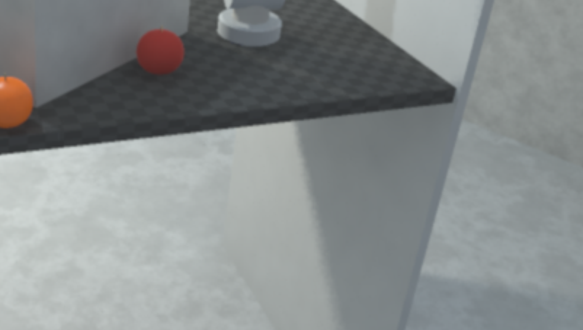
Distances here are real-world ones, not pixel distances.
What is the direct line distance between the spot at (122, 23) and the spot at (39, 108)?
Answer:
~214 mm.
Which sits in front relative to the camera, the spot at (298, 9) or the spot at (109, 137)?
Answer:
The spot at (109, 137).
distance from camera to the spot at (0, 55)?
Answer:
~1145 mm.
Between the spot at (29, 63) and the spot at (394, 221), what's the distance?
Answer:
~811 mm.
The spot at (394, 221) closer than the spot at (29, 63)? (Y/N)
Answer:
N.
